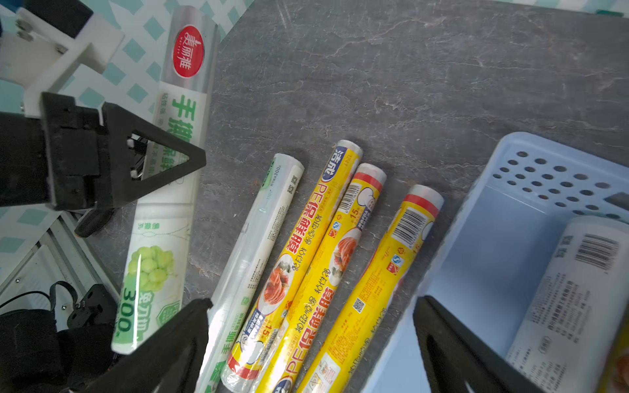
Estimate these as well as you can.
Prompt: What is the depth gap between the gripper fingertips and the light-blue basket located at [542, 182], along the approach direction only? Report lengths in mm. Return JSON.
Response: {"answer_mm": 142}

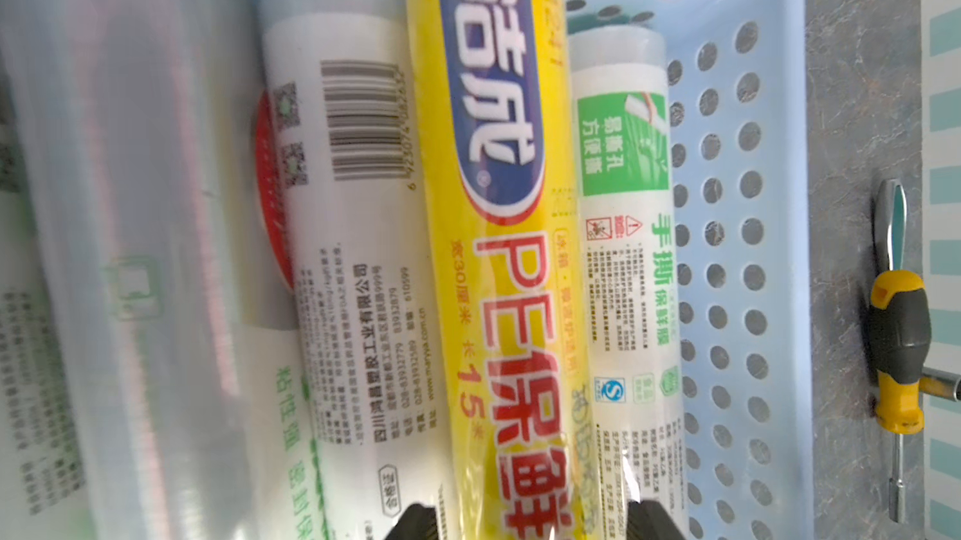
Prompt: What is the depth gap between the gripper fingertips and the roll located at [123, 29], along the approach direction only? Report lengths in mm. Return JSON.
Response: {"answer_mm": 44}

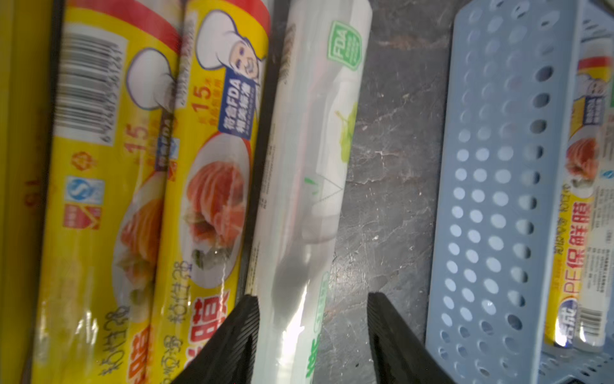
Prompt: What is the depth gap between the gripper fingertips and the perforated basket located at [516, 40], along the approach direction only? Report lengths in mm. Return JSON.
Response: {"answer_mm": 109}

